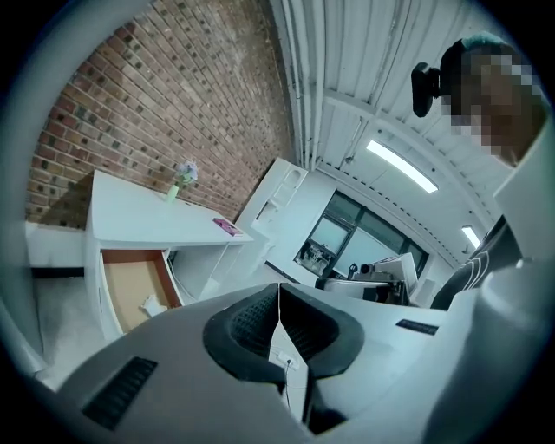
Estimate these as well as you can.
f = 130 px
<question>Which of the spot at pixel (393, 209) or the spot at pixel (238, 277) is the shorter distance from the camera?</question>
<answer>the spot at pixel (238, 277)</answer>
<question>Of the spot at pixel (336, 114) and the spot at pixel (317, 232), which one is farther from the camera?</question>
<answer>the spot at pixel (317, 232)</answer>
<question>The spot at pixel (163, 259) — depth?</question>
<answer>1.7ft</answer>
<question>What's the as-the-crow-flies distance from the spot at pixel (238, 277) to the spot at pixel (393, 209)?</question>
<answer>12.6ft</answer>
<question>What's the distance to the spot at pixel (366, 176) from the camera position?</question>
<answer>8.6ft</answer>
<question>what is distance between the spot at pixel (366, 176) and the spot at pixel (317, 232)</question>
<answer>6.0ft</answer>
